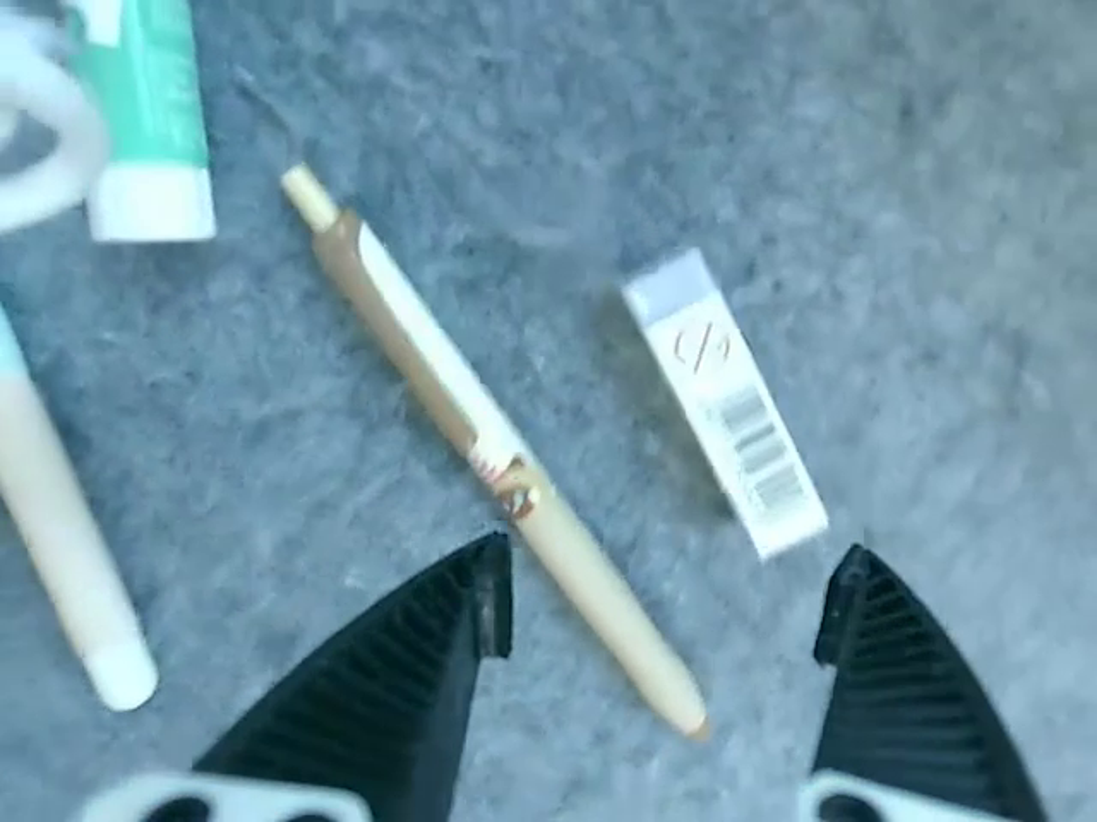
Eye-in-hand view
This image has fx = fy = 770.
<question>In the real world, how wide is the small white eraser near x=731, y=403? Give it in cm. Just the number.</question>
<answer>1.6</answer>
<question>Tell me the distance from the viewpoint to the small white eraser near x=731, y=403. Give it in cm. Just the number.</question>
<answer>14.6</answer>
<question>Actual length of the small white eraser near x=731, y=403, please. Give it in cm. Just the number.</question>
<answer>6.2</answer>
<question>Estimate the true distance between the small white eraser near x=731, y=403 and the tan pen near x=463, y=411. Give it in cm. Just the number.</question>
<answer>5.2</answer>
